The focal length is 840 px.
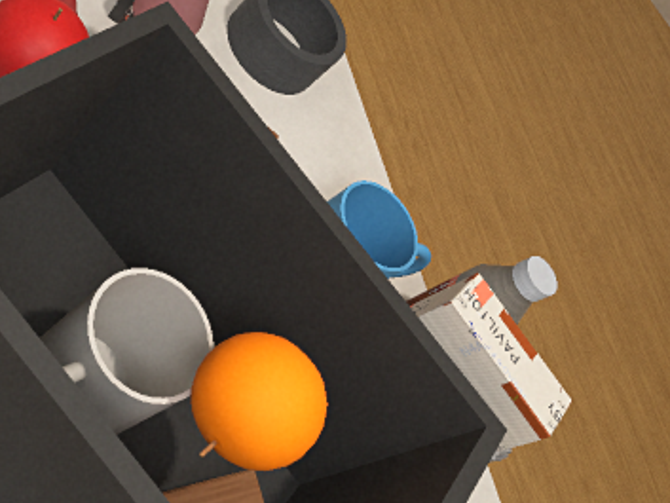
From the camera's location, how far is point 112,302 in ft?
1.569

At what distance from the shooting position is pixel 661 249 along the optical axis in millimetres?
2489

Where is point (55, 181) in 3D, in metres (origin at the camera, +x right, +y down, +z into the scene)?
(-0.190, -0.048, 0.553)

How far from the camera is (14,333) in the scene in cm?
31.6

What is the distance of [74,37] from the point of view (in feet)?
1.738

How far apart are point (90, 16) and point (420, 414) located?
394mm

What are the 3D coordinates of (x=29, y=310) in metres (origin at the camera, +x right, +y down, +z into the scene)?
(-0.190, 0.037, 0.503)

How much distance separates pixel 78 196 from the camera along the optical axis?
55.2 centimetres

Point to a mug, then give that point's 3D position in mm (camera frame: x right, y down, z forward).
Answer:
(133, 344), at (-125, 58, 510)

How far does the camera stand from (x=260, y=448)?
1.313ft

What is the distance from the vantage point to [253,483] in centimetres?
51.2

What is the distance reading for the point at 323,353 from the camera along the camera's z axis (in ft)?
1.669
